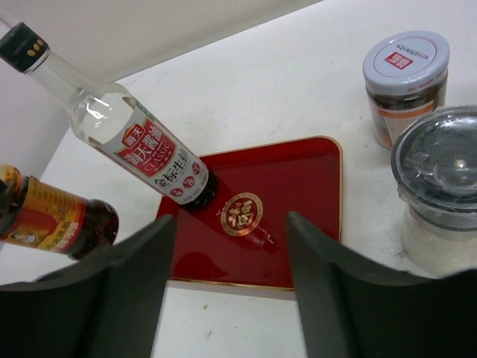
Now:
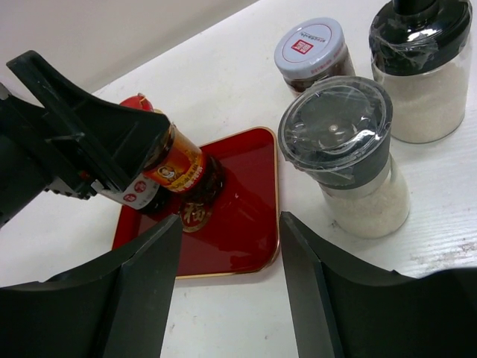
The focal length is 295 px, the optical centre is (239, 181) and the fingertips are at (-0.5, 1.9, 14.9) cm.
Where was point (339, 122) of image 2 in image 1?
[469, 159]
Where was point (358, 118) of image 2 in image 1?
out of view
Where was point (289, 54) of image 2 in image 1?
[382, 67]
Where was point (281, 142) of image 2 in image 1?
[396, 169]
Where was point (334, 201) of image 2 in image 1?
[417, 233]
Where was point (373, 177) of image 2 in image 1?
out of view
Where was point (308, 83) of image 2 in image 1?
[395, 101]
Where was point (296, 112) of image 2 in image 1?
[417, 140]
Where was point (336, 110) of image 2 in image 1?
[467, 145]
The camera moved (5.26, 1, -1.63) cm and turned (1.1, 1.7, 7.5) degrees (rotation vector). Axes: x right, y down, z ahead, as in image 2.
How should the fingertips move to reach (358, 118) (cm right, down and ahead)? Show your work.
Same point in image 1: out of view, so can't triangulate
Depth ≈ 15.1 cm
Right of the camera = (x - centre x) × depth / focal length = (358 - 239) × 15.1 / 295 = 6.1 cm
Down from the camera = (y - centre y) × depth / focal length = (118 - 181) × 15.1 / 295 = -3.2 cm
Offset = (right, down, depth) - fingertips = (6.1, -3.2, 15.1) - (-0.5, 1.9, 14.9) = (6.6, -5.1, 0.2) cm
Would the fingertips close on that exact spot? no
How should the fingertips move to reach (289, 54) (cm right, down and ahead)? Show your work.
Same point in image 1: (382, 67)
Lens distortion: small
With the camera's turn undone = (382, 67) rotated by (-1.1, -1.7, -7.5) degrees = (355, 58)
Parallax in x = 355 - 289 = 66 px
Pixels from centre = 355 - 239 = 116 px
Depth = (focal length × move right - pixels from centre × move ahead) / parallax = (295 × 5.26 - 116 × (-1.63)) / 66 = (1551.7 - (-189.08)) / 66 = 1740.78 / 66 = 26.4 cm
Right of the camera = (x - centre x) × depth / focal length = (289 - 239) × 26.4 / 295 = 4.5 cm
Down from the camera = (y - centre y) × depth / focal length = (54 - 181) × 26.4 / 295 = -11.4 cm
Offset = (right, down, depth) - fingertips = (4.5, -11.4, 26.4) - (-0.5, 1.9, 14.9) = (5.0, -13.3, 11.5) cm
Would the fingertips close on that exact spot? no
